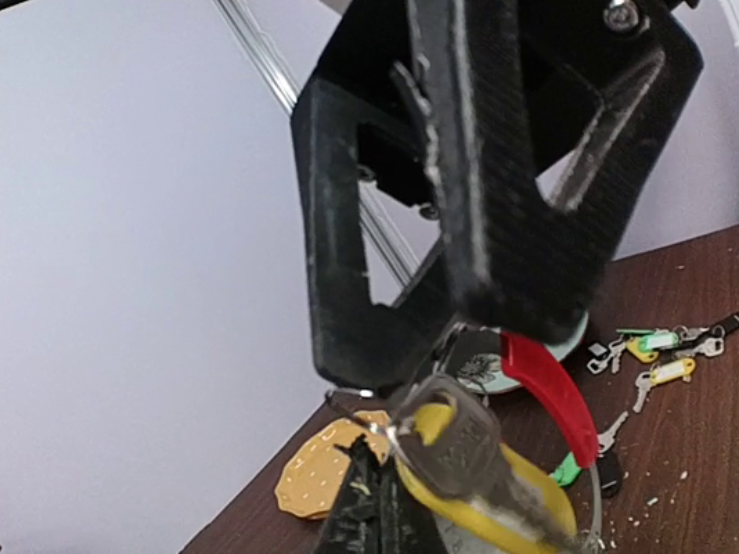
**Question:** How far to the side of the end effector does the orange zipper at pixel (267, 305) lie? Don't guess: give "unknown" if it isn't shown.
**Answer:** unknown

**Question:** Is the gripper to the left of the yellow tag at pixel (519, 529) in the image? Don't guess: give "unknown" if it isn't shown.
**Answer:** Yes.

